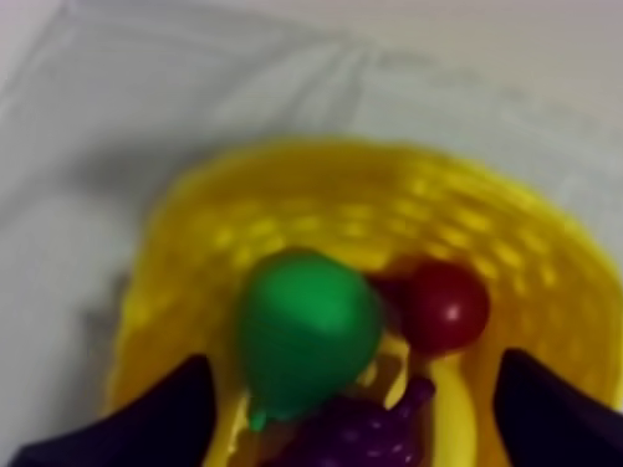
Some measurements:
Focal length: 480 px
Which is at less depth: the small red fruit at x=444, y=307 or the spot at pixel x=465, y=26?
Answer:
The small red fruit at x=444, y=307
Depth of the pear at x=305, y=326 from the viewer in m?
Answer:
0.207m
Is the spot at pixel x=299, y=381 further away from the camera than the spot at pixel x=588, y=57? (yes/no)
Answer:
No
How far apart are the small red fruit at x=444, y=307 and the pear at x=305, y=326 in real space, point to point in m?
Answer:
0.069m
Looking at this photo, what's the depth of the spot at pixel x=529, y=91 in m?
Answer:
0.323m
Which one is more in the foreground, the spot at pixel x=32, y=210 or the spot at pixel x=323, y=261?
Answer:
The spot at pixel x=323, y=261
What depth would a depth sensor at the camera report for the spot at pixel x=501, y=266 in m?
Answer:
0.219m
